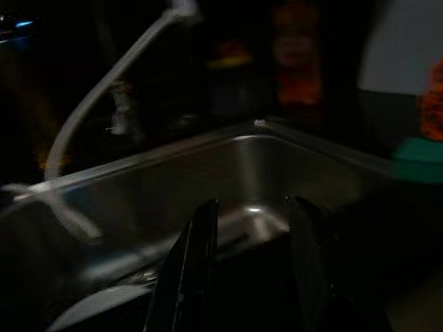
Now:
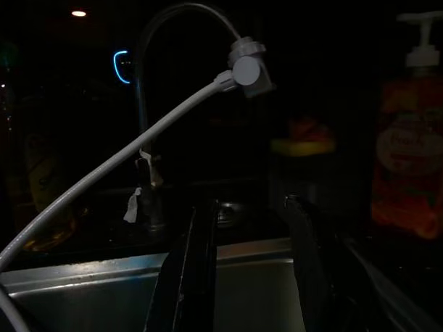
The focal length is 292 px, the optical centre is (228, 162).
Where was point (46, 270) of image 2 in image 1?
[71, 173]
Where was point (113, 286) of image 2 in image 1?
[121, 174]
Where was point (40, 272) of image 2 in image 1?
[67, 174]
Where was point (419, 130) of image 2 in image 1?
[295, 35]
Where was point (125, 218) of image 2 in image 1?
[115, 132]
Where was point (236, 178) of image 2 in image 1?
[187, 96]
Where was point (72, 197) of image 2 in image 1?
[89, 105]
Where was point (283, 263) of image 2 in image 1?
[230, 140]
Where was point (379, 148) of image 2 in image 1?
[276, 53]
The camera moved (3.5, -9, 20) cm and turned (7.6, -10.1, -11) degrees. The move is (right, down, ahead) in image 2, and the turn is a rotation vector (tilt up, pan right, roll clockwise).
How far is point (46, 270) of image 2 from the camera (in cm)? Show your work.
Match in image 1: (71, 173)
Lens distortion: small
Without the rotation = (71, 173) rotated by (-7.6, 10.1, 11) degrees = (128, 186)
Disparity in y = 186 − 270 = -84 px
Pixels from centre = 186 − 162 = 24 px
Depth = (focal length × move down − pixels from centre × move ahead) ÷ disparity = (292 × (-9) − 24 × 20) ÷ (-84) = (-2628 − 480) ÷ (-84) = -3108 ÷ (-84) = 37.0 cm
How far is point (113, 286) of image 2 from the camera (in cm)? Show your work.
Match in image 1: (121, 174)
Lens distortion: small
Without the rotation = (121, 174) rotated by (-7.6, 10.1, 11) degrees = (171, 196)
Disparity in y = 196 − 286 = -90 px
Pixels from centre = 196 − 162 = 34 px
Depth = (focal length × move down − pixels from centre × move ahead) ÷ disparity = (292 × (-9) − 34 × 20) ÷ (-90) = (-2628 − 680) ÷ (-90) = -3308 ÷ (-90) = 36.8 cm
